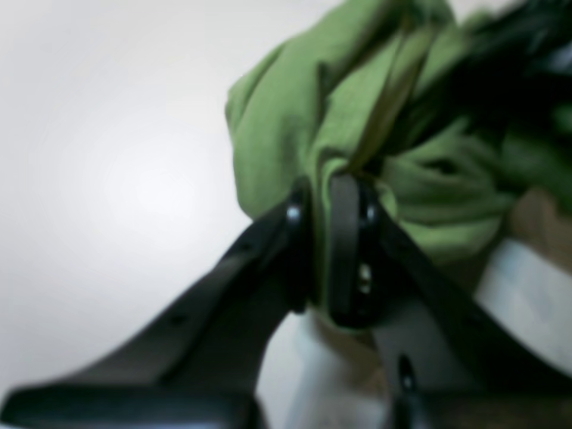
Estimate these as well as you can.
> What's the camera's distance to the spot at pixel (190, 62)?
8 inches.
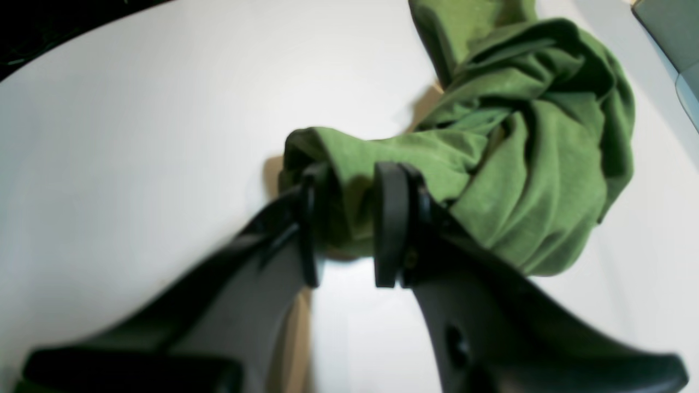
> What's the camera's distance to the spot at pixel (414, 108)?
8 inches.
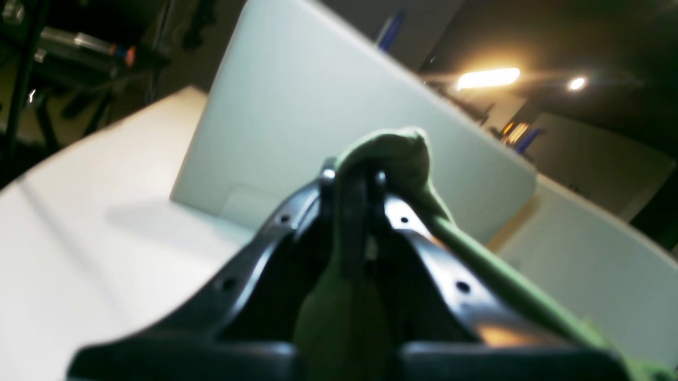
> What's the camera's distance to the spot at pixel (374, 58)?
20 inches.
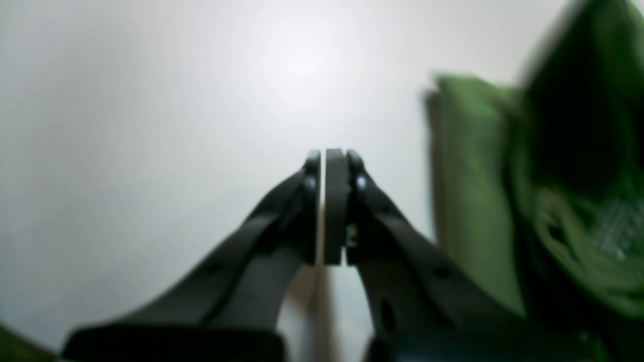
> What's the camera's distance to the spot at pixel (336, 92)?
6 inches.
